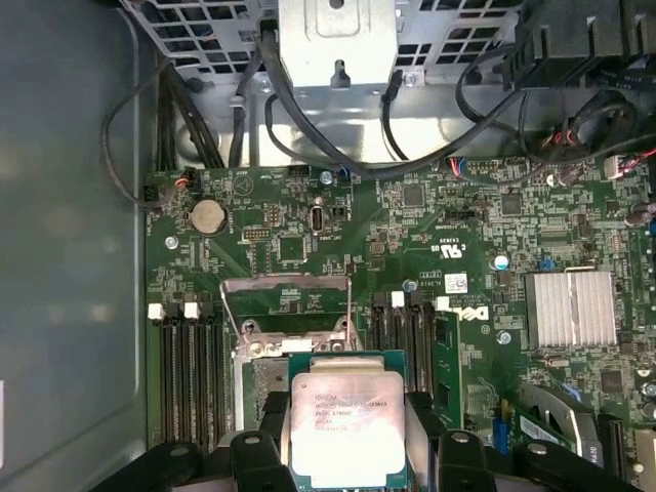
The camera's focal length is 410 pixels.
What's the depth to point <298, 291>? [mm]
Looks like 241 mm.

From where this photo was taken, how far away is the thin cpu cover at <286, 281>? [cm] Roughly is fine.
Depth: 24 cm.

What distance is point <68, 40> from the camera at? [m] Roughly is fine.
Close to 0.18 m.

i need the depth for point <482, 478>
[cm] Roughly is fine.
The camera is 9 cm from point <482, 478>.

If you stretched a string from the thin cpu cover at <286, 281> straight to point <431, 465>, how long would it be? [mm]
I get 145 mm.

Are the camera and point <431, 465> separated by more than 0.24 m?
No

